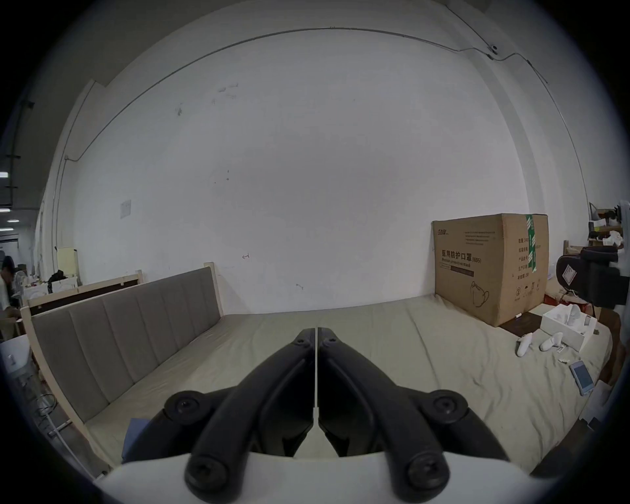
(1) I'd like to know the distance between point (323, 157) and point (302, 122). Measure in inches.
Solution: 12.5 in
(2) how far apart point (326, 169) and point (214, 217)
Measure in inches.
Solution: 32.2 in
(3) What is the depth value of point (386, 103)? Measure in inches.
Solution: 40.2 in
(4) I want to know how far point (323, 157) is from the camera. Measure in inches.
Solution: 42.9 in
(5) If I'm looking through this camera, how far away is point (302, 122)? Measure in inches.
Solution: 42.3 in
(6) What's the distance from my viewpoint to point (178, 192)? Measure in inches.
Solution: 45.3 in
